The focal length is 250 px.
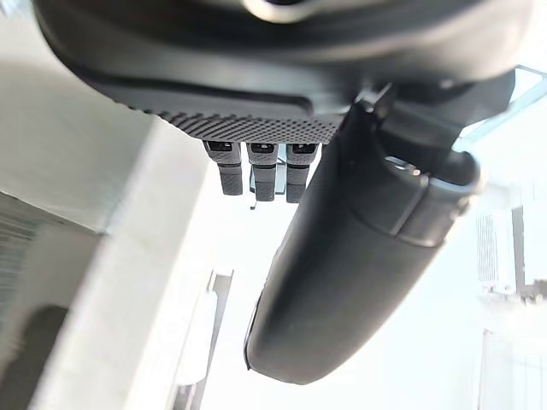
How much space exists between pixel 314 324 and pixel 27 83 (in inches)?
12.81

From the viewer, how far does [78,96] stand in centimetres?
23.5

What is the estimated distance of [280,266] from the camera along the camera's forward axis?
0.066 m

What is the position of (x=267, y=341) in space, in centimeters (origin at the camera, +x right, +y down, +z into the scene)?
(-0.5, 3.7, 7.5)

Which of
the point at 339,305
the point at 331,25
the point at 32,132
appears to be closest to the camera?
the point at 331,25

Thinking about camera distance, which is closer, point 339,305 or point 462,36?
point 462,36

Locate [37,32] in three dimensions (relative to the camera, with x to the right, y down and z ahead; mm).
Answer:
(-226, -167, 225)

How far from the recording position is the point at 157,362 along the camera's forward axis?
0.190 meters

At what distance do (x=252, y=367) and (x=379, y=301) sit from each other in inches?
2.45

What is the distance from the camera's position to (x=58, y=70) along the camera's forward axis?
0.223 meters

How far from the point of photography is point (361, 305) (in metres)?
0.059

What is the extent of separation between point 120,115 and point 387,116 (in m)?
0.287

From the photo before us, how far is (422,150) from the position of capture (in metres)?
0.049

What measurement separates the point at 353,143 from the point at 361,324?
4.3 centimetres

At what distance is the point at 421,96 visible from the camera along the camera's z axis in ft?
0.146

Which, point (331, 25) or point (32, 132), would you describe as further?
point (32, 132)

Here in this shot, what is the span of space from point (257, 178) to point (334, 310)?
12.1 cm

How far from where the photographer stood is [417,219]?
0.153 feet

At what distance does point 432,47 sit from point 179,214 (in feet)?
0.610

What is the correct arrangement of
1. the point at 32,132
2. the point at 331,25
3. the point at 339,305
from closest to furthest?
the point at 331,25 < the point at 339,305 < the point at 32,132

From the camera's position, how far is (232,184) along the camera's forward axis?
0.171 metres

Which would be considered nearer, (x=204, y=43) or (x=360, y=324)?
(x=204, y=43)

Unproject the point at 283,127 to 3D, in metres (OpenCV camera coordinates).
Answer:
(-0.001, -0.027, 0.078)
